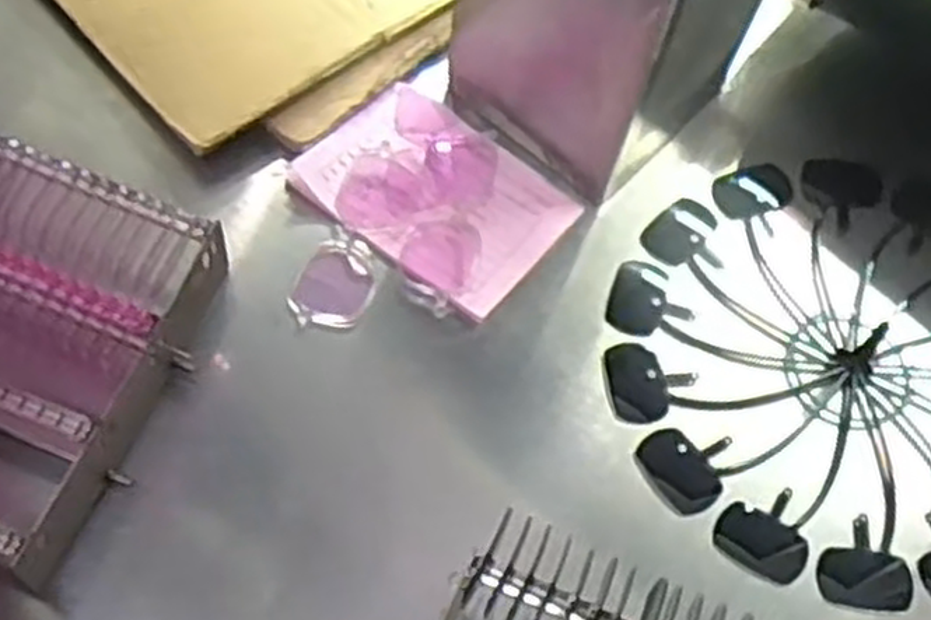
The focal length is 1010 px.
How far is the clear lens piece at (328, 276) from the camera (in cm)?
69.0
